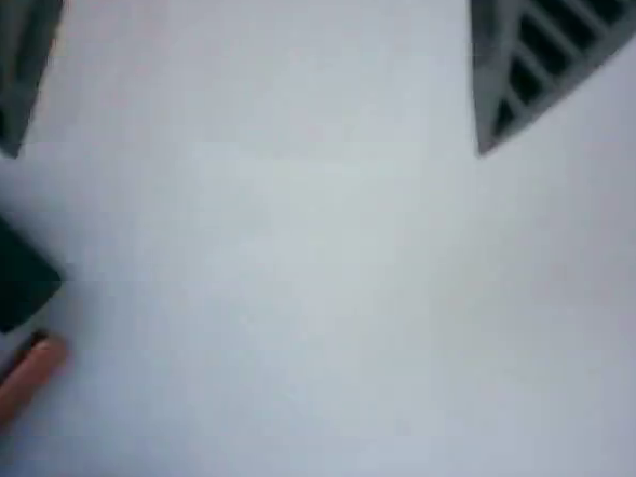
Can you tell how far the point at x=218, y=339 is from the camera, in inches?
around 9 in
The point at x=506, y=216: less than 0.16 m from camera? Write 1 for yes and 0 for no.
0
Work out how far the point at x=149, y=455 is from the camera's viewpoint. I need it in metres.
around 0.22 m
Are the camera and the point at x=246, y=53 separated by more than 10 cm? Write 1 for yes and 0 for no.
1
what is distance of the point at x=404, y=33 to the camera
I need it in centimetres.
around 23 cm
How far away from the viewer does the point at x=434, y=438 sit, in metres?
around 0.22 m
